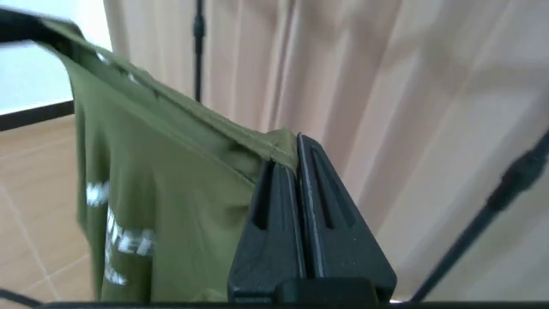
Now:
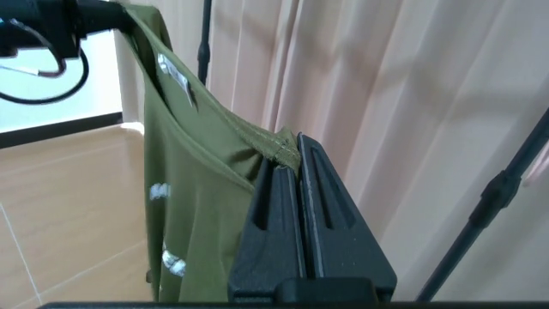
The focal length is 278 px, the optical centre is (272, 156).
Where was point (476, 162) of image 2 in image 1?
[490, 140]
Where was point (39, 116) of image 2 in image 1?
[35, 99]
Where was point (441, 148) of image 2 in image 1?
[452, 126]
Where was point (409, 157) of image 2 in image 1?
[418, 135]
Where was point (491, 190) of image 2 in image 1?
[513, 172]
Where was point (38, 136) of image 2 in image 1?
[36, 120]
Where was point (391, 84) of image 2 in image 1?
[401, 58]
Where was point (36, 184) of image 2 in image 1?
[37, 169]
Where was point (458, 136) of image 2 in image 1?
[471, 113]
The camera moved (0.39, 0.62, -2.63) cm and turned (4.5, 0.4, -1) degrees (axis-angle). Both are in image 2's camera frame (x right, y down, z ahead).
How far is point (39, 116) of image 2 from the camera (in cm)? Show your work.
Match in image 1: (35, 99)
Lens distortion: too large to triangulate
Depth by eye ≈ 153.4 cm
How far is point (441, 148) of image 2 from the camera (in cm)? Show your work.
Match in image 1: (452, 126)
Lens distortion: small
Without the rotation = (452, 126) rotated by (-4.5, -0.4, 1) degrees = (449, 151)
Shift in x = 449 - 441 = 8 px, too small to triangulate
Depth by eye ≈ 68.6 cm
